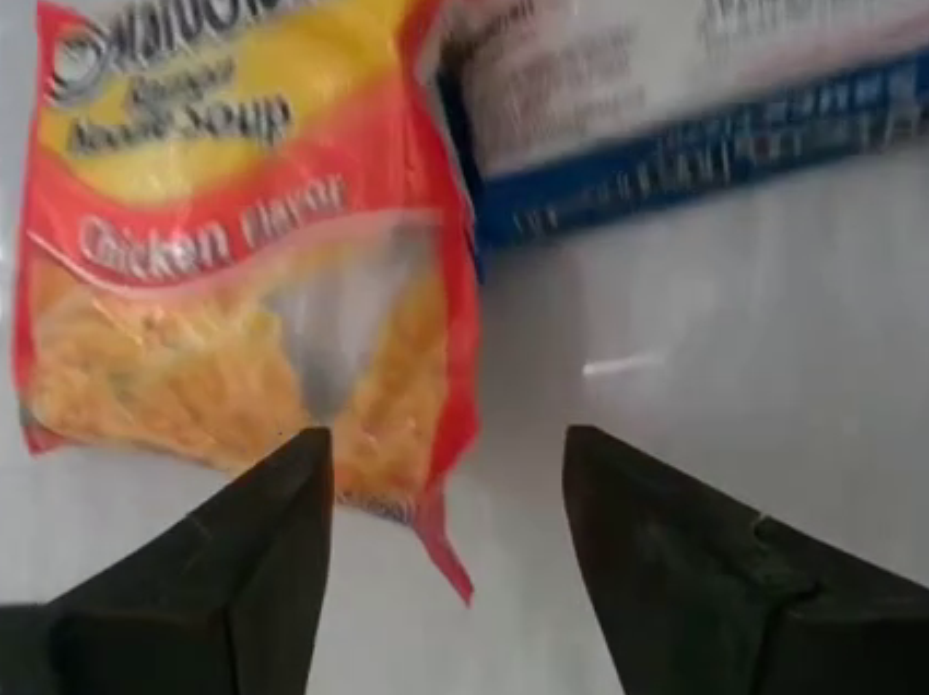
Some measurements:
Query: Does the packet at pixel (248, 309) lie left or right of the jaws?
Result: Left, as far as I can tell.
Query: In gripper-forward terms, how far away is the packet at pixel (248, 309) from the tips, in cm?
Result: Something like 3 cm.
